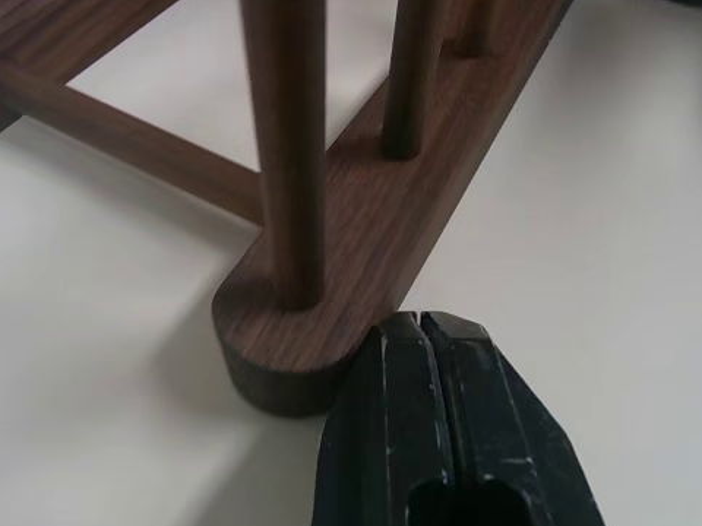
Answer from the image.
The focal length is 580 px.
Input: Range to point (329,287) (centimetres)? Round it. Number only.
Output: 9
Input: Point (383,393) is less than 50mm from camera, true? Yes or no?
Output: no
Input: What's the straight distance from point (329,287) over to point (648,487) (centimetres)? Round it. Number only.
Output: 6
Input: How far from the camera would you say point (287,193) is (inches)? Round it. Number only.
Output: 3
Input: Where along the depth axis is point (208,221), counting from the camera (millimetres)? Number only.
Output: 120
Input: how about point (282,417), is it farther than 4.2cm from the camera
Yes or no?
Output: yes
